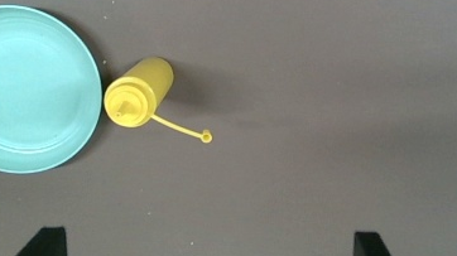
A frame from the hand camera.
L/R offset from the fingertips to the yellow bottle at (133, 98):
left 8.8 cm
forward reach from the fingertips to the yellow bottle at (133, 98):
27.3 cm
